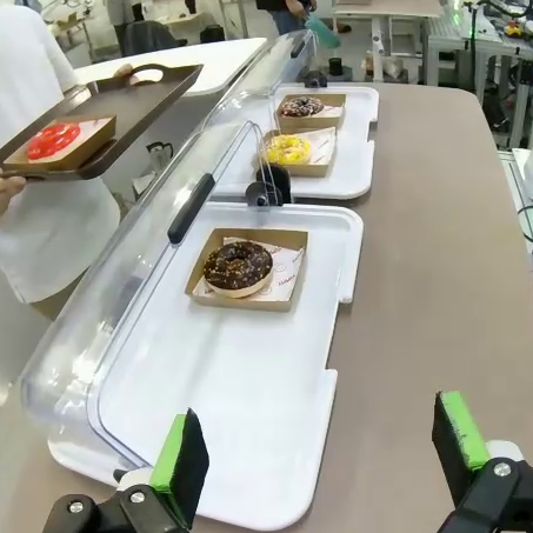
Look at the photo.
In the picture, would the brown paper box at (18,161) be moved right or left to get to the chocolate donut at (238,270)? right
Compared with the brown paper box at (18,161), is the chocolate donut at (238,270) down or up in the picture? down
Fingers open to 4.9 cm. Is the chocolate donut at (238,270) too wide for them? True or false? true
